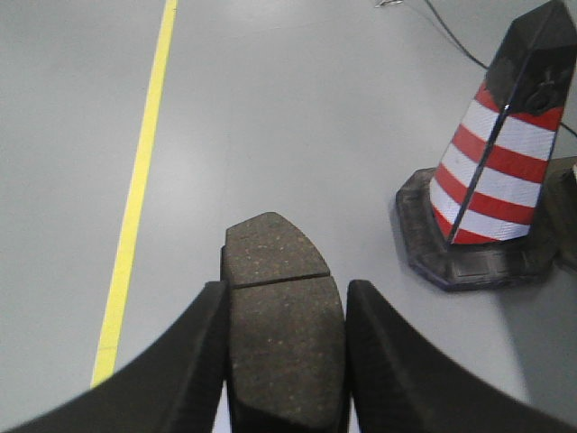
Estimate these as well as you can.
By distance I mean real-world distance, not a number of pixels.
The direct distance between pixel <357, 291> and pixel <173, 309> works out to 115.6 centimeters.
The straight-line distance between pixel <89, 182> and pixel <282, 180> is 71.7 centimeters.
Pixel <173, 309> appears at a camera distance of 119.8 centimeters.
Looking through the camera, pixel <357, 291> is about 12.1 centimeters away.
The photo places pixel <89, 182> at a depth of 149.5 centimeters.
Relative to the camera, pixel <99, 318> is deeper than pixel <104, 397> by 113.2 centimeters.
In camera coordinates, pixel <226, 218> has a depth of 111.4 centimeters.
